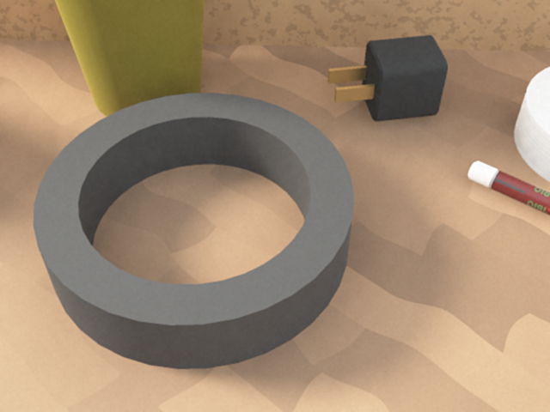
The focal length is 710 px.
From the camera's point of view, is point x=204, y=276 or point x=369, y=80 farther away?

point x=369, y=80

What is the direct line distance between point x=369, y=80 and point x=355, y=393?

Roughly 13.6cm in a straight line.

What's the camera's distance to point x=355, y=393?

About 21.0cm.

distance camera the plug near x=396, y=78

I'd say 27.5cm.

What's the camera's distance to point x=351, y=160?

27.8cm.

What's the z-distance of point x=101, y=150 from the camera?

24.6cm or so.

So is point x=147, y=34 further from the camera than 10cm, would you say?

Yes.

